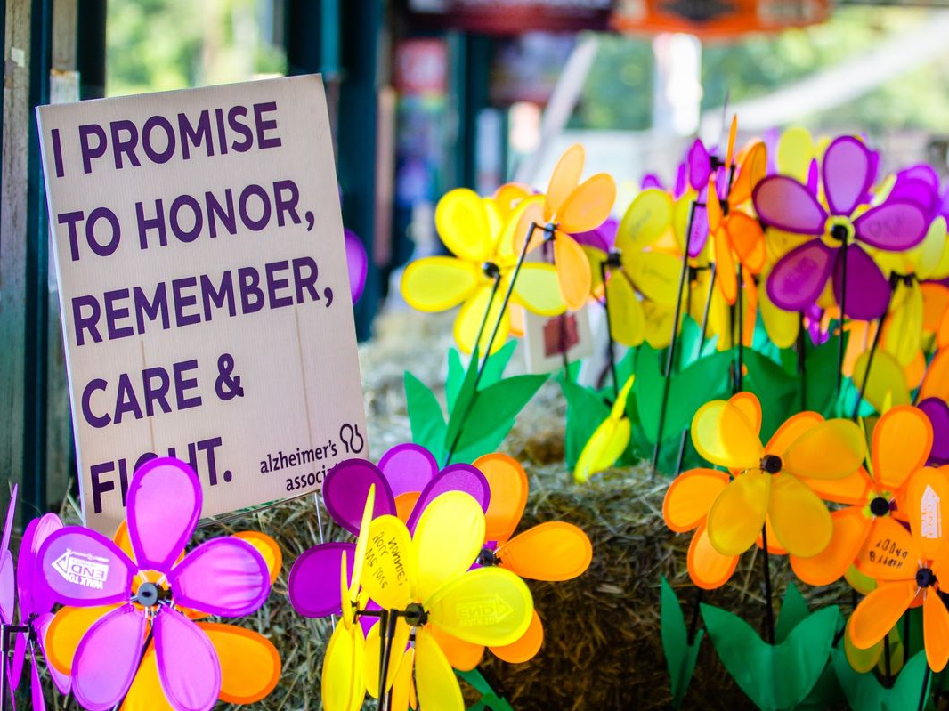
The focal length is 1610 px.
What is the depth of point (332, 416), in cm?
214.5
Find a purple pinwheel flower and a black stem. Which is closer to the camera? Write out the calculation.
Purple pinwheel flower: at (390, 496), depth ≈ 198.3 cm
Black stem: at (673, 342), depth ≈ 248.1 cm
Compare the depths: 198.3 < 248.1
Closer to the camera: purple pinwheel flower
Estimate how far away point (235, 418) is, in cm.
208.9
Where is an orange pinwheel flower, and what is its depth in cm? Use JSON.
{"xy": [518, 555], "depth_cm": 202.3}
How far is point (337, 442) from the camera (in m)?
2.15
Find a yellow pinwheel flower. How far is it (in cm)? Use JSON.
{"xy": [773, 474], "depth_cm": 214.7}
